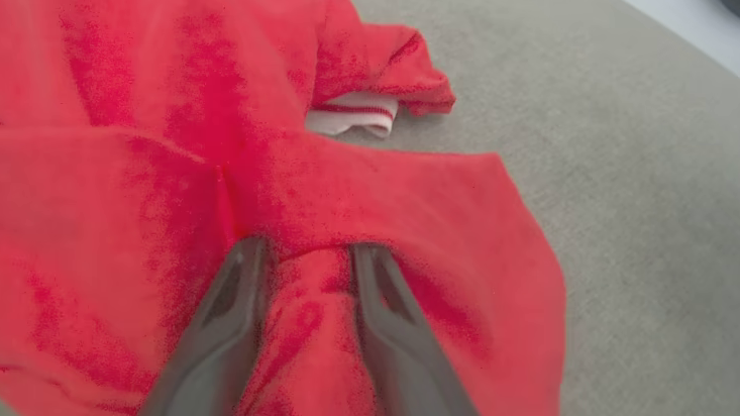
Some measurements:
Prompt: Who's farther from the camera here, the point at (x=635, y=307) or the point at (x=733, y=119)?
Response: point at (x=733, y=119)

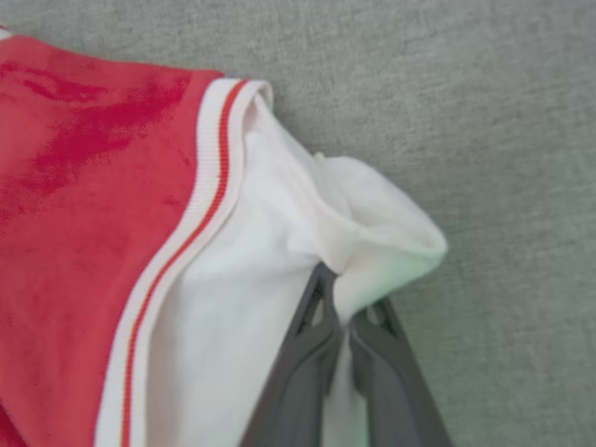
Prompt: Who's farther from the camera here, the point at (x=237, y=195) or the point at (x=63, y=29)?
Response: point at (x=63, y=29)

